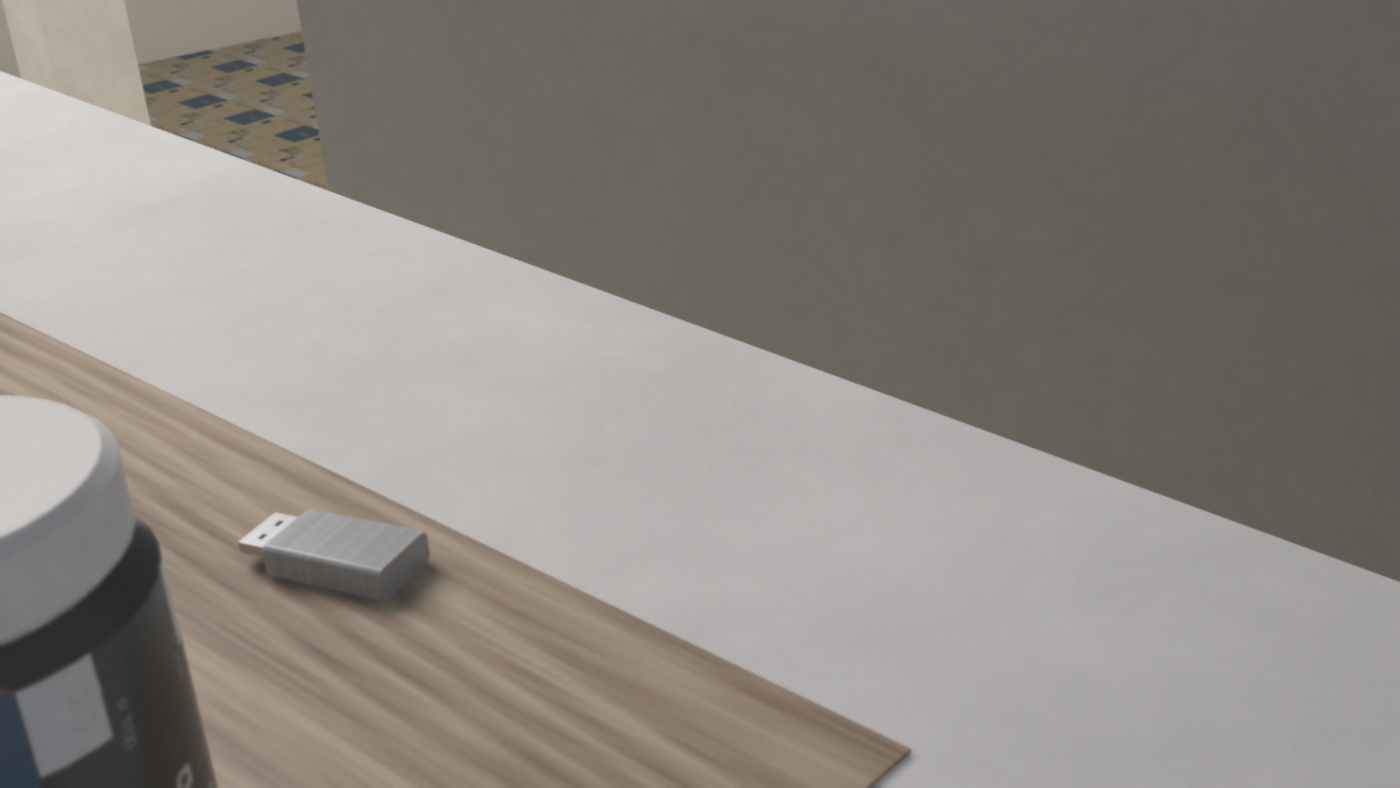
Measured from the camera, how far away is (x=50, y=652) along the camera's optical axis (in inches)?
8.96

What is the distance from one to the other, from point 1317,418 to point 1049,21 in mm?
181

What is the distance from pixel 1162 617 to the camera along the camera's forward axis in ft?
1.169

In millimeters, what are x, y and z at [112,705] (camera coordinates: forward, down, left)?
(236, 43, 82)

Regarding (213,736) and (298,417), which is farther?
(298,417)

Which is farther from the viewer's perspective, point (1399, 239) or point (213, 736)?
point (1399, 239)

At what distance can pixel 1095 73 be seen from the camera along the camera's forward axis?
647mm

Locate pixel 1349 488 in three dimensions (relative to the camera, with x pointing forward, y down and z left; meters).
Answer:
(0.633, 0.035, -0.242)

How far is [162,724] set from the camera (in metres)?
0.247

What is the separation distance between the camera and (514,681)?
34.8 cm

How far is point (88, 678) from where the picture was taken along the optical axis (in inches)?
9.10

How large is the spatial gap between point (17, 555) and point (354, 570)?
157 millimetres

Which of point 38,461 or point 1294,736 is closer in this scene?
point 38,461

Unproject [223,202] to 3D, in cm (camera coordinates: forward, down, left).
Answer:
(62.6, -7.1, 17.6)

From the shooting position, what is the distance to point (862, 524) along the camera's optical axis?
0.397 metres

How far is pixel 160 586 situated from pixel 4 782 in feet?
0.114

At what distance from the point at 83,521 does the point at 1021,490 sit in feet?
0.784

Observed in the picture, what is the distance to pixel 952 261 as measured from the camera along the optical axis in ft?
2.407

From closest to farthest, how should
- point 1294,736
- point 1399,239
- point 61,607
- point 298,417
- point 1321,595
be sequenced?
1. point 61,607
2. point 1294,736
3. point 1321,595
4. point 298,417
5. point 1399,239

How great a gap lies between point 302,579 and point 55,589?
0.520ft

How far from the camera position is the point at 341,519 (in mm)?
395

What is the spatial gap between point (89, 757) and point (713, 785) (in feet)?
0.397

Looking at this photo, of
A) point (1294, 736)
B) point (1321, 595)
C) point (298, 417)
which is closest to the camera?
point (1294, 736)
